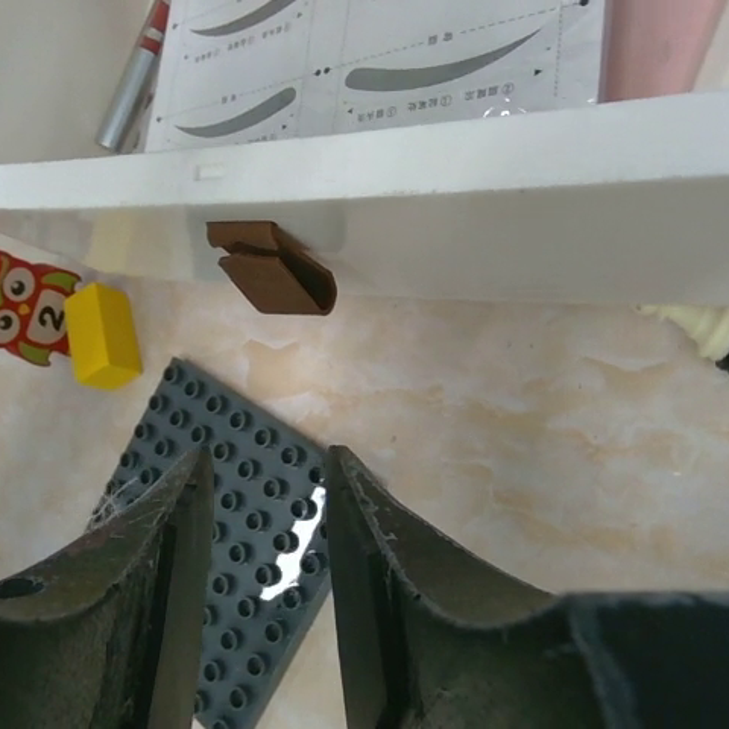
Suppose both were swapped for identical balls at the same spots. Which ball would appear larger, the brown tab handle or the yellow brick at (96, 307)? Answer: The brown tab handle
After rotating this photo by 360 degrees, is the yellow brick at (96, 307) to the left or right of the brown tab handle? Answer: Left
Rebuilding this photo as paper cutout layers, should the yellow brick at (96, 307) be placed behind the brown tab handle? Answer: Yes
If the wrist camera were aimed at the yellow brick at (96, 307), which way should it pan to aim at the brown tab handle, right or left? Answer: Right
